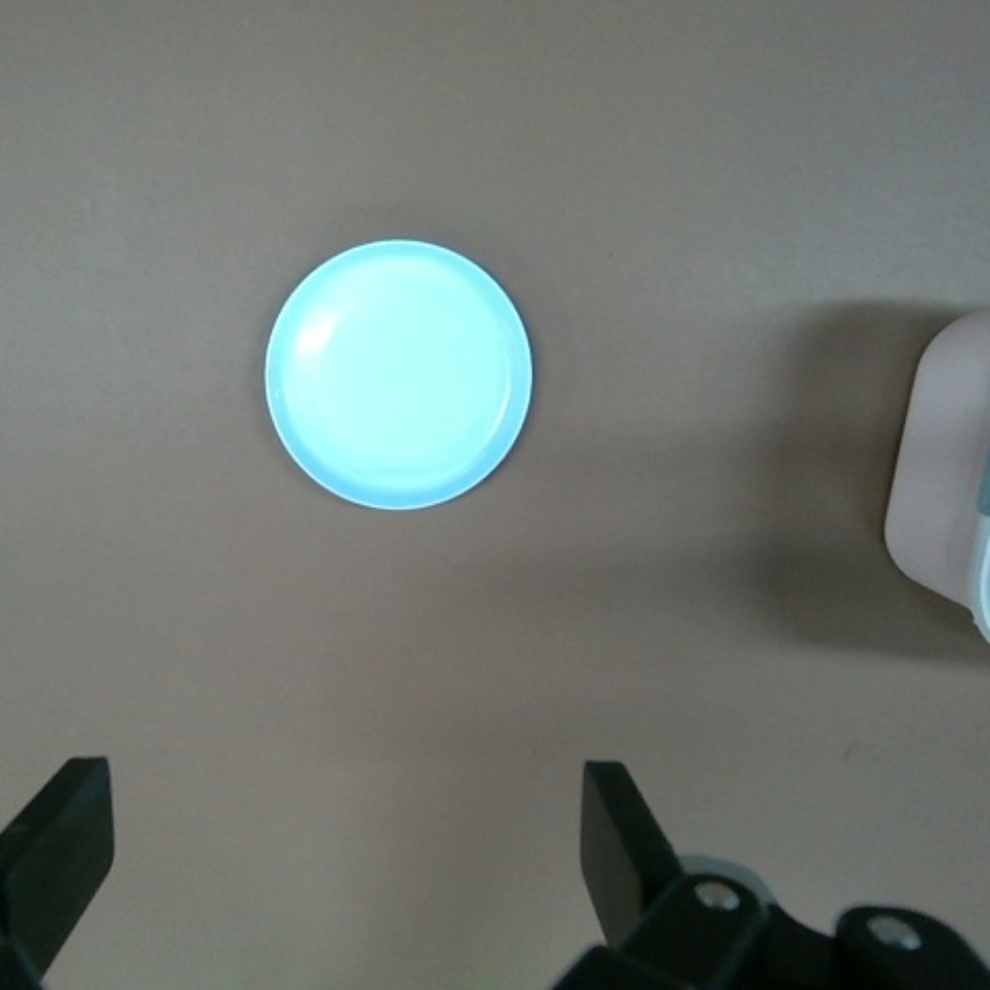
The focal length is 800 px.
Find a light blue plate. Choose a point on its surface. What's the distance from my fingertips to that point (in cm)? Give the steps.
Where the fingertips would meet: at (346, 806), depth ≈ 16.4 cm
Light blue plate: at (397, 355), depth ≈ 56.8 cm
Ahead = object depth − fingertip depth = 56.8 − 16.4 = 40.4 cm
Right of the fingertips ≈ 1.1 cm
Down from the fingertips ≈ -16.7 cm
Straight-line distance = √(ahead² + right² + down²) = √(40.4² + 1.1² + (-16.7)²) = 43.7 cm
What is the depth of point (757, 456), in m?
0.58
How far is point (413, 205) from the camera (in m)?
0.56
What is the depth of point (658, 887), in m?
0.11
